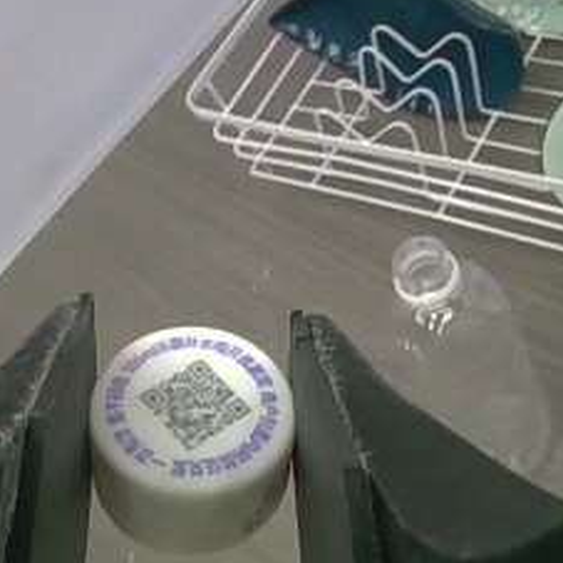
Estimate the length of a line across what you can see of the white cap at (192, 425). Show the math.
Physical size: about 3.0 cm
Edges: (192, 328), (192, 551)
Size in pixels = 551 - 328 = 223 px
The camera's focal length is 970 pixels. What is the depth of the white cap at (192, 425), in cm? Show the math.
Distance from the camera = focal length * physical size / size in pixels = 970 * 3.0 / 223 = 13.0 cm
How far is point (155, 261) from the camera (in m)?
0.829
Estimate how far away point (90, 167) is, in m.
0.938
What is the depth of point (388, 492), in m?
0.077
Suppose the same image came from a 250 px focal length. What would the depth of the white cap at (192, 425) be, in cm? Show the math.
Distance from the camera = focal length * physical size / size in pixels = 250 * 3.0 / 223 = 3.4 cm
